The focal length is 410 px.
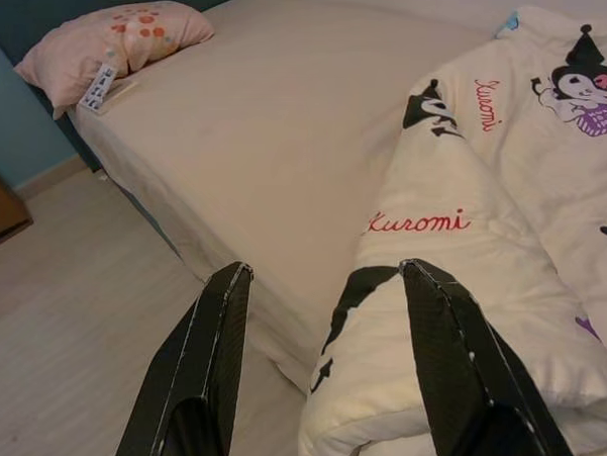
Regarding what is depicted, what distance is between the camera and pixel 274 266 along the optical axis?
25.04 inches

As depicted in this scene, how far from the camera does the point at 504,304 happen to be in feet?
1.277

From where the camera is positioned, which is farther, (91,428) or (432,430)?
(91,428)

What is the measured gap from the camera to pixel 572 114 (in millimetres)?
736

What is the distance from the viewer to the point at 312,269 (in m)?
0.615

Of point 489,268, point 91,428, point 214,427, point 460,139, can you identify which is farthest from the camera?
point 91,428

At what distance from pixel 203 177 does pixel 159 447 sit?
2.568ft

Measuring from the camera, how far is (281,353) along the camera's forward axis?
70.3 cm

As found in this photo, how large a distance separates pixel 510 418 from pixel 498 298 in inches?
14.47

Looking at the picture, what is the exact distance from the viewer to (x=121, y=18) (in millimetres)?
1315

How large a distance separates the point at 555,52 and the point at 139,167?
2.930 feet

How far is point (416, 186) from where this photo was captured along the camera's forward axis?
0.590 m

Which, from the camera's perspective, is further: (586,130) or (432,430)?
(586,130)

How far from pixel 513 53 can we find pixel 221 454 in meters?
0.993

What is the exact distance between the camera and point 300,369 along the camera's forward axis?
0.654 meters

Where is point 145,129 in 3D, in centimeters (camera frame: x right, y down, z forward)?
(-36.6, -22.7, 96.9)

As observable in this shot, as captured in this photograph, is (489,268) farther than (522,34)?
No

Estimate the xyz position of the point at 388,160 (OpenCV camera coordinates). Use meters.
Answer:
(0.153, -0.121, 0.755)

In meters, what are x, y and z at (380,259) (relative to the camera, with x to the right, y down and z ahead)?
(0.092, 0.038, 0.501)

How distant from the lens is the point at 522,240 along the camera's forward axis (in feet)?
1.554

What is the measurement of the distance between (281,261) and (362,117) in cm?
38.3

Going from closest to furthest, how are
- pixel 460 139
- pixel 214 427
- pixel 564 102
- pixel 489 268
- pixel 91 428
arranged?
pixel 214 427 → pixel 489 268 → pixel 460 139 → pixel 564 102 → pixel 91 428

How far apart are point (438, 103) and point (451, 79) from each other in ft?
0.563
